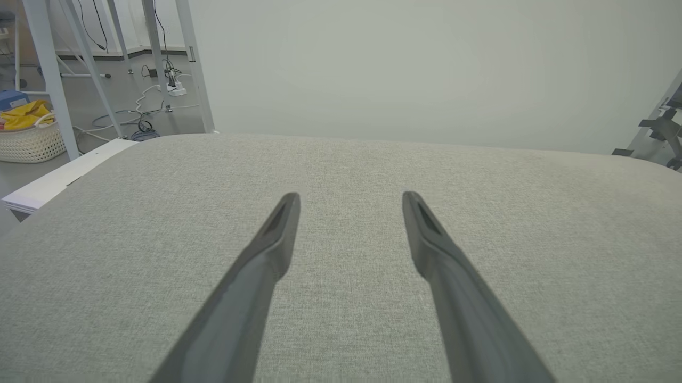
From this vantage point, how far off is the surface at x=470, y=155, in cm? about 43.3cm
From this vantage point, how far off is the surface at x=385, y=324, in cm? about 19.4cm
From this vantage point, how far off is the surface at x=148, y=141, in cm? about 45.0cm
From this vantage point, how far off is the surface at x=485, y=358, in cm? about 5.0cm
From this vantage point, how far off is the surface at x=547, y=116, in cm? about 65.3cm
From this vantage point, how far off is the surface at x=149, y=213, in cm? about 27.4cm
